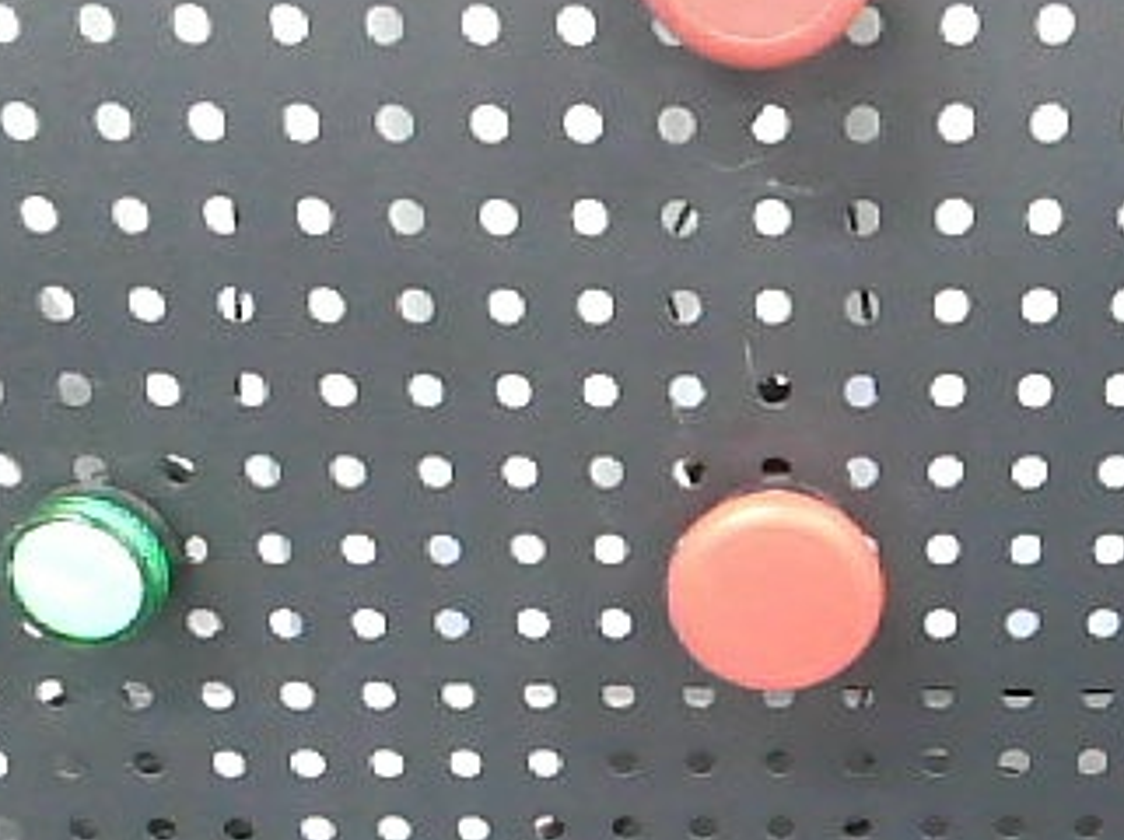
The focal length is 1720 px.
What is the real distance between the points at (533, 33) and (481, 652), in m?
0.116
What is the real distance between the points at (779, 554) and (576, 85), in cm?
8.6
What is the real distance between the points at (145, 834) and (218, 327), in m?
0.112
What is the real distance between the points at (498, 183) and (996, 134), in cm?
8.5
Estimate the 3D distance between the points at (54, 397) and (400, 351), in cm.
6.6
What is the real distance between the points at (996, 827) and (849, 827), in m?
0.030
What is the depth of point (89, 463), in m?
0.320
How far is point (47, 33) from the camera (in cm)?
28.6
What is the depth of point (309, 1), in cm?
28.4
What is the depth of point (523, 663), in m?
0.337
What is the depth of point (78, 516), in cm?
31.6
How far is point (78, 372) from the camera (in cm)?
31.3
